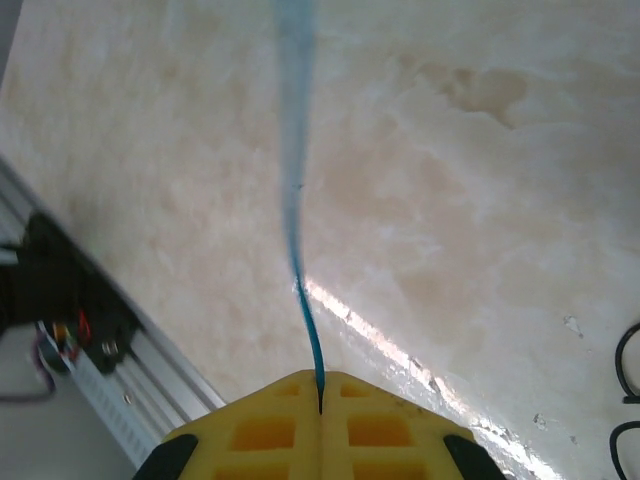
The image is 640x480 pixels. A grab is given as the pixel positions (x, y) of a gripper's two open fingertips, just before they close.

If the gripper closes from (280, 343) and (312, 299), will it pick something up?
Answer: No

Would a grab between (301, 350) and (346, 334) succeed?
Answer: Yes

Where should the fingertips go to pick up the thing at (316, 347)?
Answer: [[298, 363], [339, 303]]

